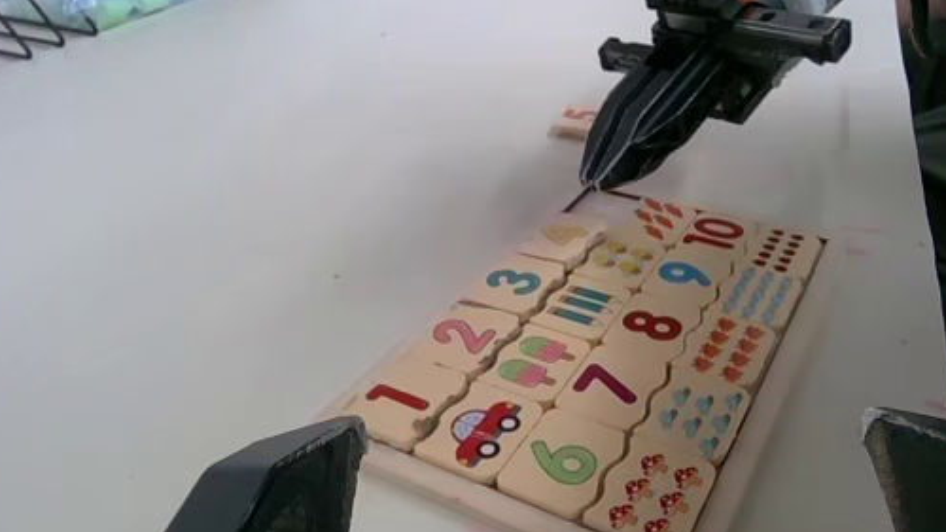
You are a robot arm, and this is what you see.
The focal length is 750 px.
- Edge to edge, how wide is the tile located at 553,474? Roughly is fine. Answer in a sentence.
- I'd say 0.03 m.
